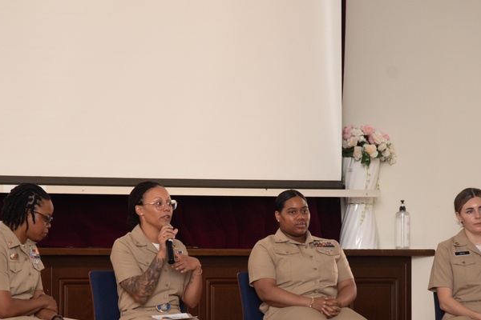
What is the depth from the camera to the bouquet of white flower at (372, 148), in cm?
1305.2
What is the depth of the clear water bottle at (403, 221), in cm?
1304.0
